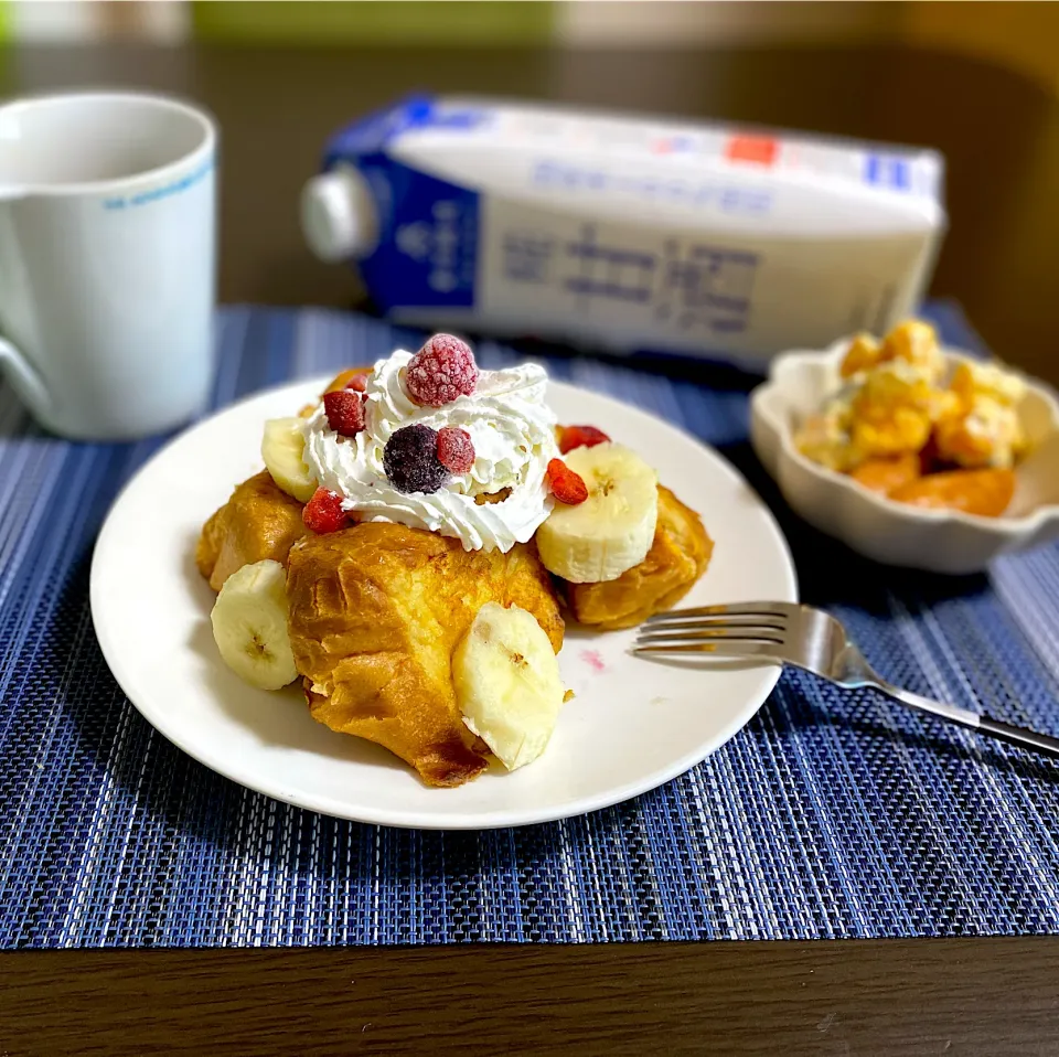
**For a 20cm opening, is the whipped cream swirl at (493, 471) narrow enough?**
yep

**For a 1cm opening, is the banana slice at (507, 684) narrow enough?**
nope

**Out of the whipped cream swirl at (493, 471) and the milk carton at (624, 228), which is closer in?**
the whipped cream swirl

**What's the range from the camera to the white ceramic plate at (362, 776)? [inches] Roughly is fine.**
16in

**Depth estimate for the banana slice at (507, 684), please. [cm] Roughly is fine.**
41cm

